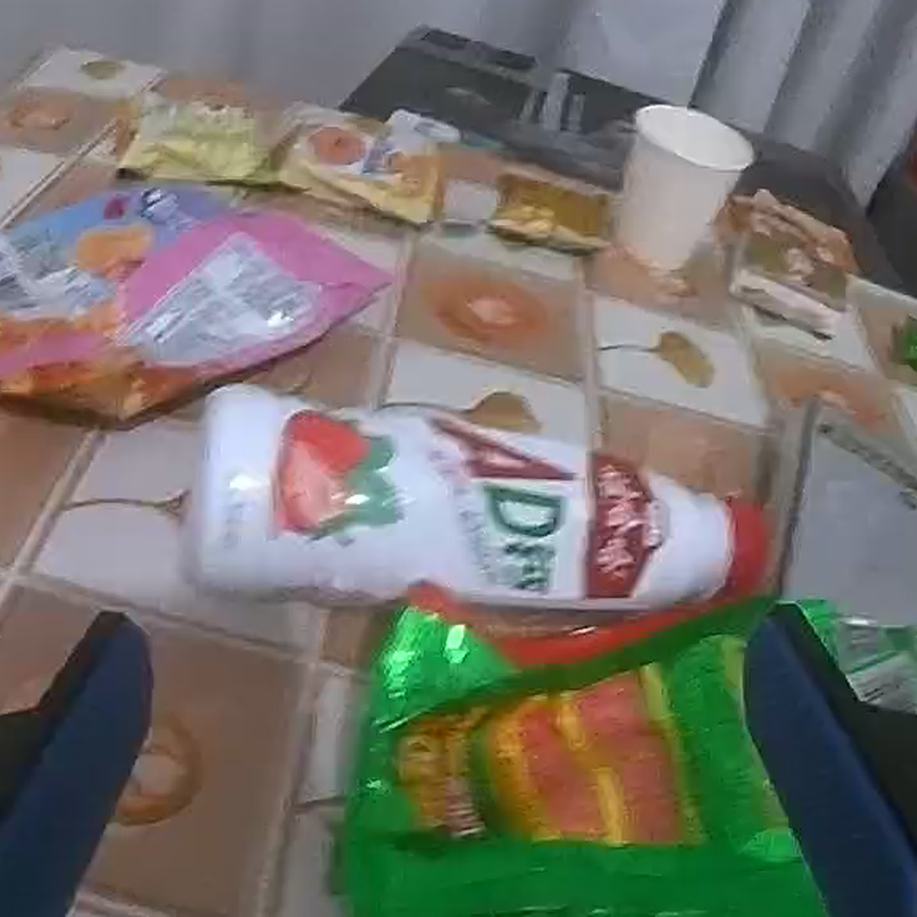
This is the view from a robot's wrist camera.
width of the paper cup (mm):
62
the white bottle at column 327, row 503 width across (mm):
54
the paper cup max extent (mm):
99
